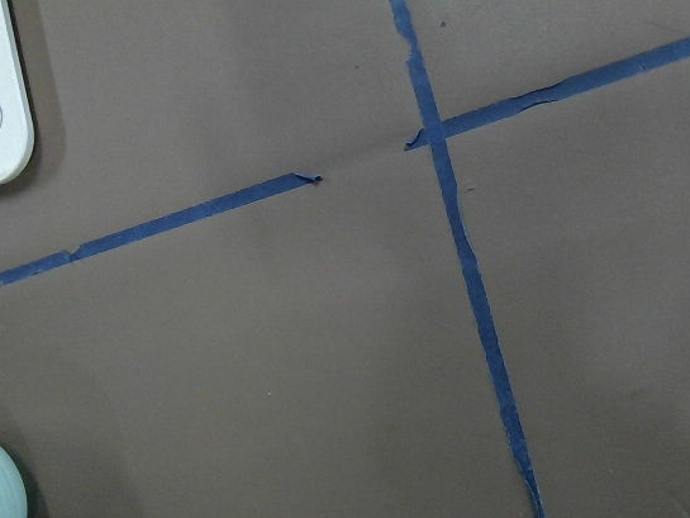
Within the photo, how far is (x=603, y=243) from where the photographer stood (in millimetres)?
320

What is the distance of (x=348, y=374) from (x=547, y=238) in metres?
0.14

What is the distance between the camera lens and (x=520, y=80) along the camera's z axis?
0.33 meters

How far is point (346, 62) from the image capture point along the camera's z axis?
0.36 metres

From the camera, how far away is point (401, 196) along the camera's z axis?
35.0 cm

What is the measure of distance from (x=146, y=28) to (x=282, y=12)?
0.320 feet

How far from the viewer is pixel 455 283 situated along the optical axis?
343 millimetres

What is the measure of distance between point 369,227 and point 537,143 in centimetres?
10.7

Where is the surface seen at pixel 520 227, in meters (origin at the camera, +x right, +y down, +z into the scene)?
(0.100, -0.018, 0.332)

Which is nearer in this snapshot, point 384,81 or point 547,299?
point 547,299

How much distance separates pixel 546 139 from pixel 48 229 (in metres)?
0.34

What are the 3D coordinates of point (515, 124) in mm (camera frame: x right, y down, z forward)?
(96, -76, 331)

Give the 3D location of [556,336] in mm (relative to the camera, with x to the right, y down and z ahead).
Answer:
(120, 44, 328)

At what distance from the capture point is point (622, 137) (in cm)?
31.5

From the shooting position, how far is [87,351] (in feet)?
1.37

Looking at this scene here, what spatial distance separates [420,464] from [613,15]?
27.6cm

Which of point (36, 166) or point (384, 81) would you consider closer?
point (384, 81)

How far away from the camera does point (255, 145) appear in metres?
0.38

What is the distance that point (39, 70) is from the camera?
42.0 cm

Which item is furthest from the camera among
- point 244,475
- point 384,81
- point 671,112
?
point 244,475

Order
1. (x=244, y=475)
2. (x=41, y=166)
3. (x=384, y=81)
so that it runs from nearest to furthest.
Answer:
(x=384, y=81)
(x=244, y=475)
(x=41, y=166)

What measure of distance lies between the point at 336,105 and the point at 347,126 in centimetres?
1.4
